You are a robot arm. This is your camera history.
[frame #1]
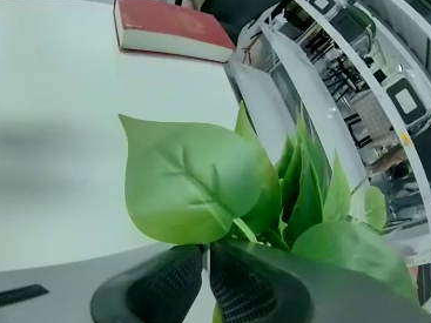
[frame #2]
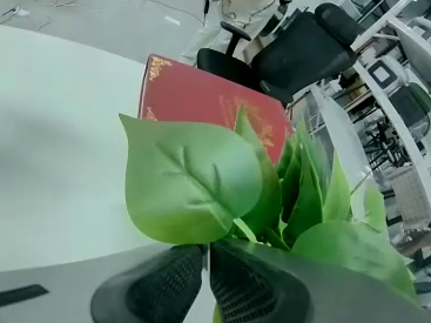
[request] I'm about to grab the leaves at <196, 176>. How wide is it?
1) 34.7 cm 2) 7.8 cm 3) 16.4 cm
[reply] 2)
